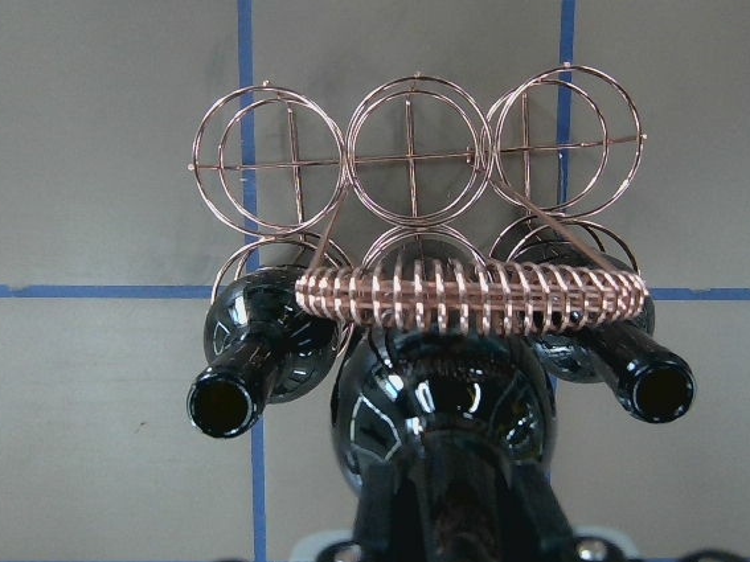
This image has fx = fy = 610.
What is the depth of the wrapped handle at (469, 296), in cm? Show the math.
True span ≈ 9.3 cm
Opposite edges: (296, 293), (644, 301)
Span in pixels = √((644 − 296)² + (301 − 293)²) = 348 px
Depth = focal length × true span / span in pixels = 610 × 9.3 / 348 = 16.3 cm
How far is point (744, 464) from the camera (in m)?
0.52
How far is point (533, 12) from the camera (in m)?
0.45
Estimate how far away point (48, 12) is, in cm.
44.0
